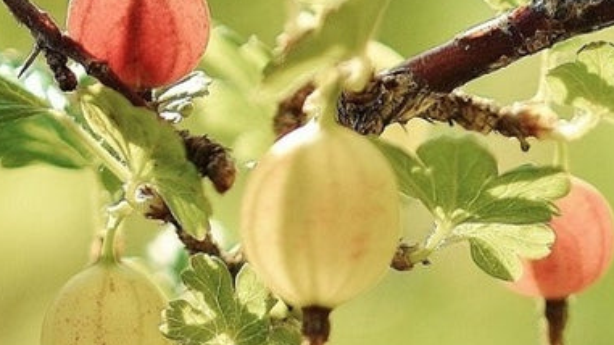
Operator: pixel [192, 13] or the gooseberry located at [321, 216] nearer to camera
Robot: I'd say the gooseberry located at [321, 216].
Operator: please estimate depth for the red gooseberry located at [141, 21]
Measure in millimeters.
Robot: Roughly 224 millimeters from the viewpoint.
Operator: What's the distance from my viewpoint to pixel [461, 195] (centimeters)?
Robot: The depth is 21.6 centimeters.
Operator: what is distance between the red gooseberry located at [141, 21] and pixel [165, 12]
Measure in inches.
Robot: The distance is about 0.1 inches.
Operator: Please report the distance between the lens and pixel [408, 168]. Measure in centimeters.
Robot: Close to 21.3 centimeters.
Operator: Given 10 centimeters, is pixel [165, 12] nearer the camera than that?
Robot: no
